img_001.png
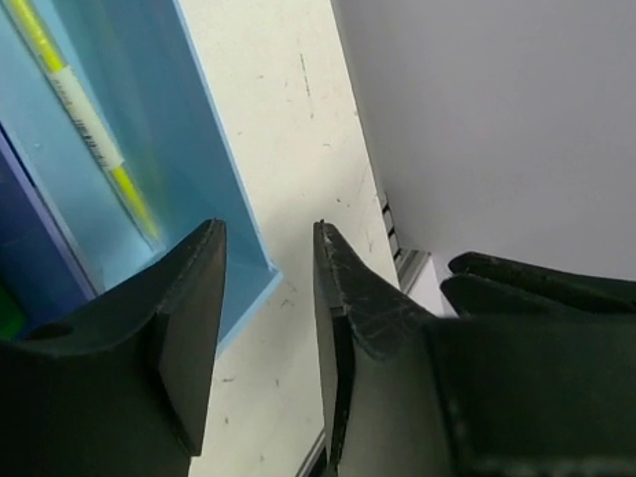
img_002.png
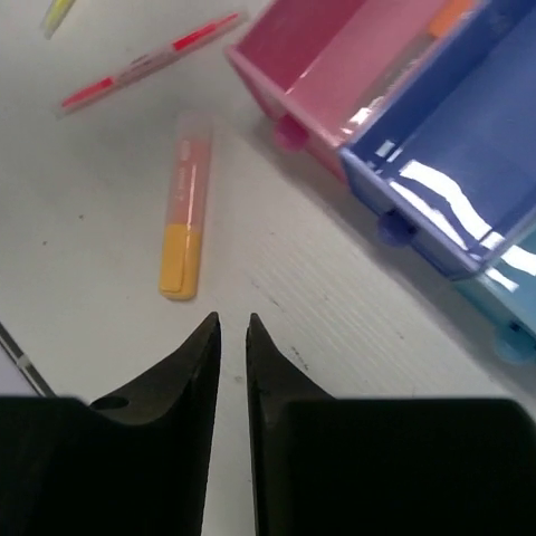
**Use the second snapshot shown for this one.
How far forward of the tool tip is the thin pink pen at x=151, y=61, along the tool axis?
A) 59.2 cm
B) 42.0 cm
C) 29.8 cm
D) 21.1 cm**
D)

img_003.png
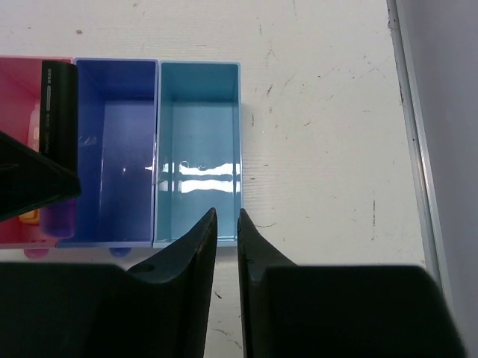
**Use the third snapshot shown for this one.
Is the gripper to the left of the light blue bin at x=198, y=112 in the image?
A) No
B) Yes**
A)

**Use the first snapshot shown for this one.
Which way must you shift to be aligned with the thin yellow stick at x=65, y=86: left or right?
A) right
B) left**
B)

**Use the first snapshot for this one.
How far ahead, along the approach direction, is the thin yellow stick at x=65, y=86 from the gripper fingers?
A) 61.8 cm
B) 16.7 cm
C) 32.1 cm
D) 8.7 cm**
D)

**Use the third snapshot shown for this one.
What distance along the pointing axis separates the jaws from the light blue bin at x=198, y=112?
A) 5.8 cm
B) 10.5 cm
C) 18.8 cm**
C)

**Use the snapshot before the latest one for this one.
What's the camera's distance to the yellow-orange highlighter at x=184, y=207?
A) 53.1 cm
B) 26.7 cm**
B)

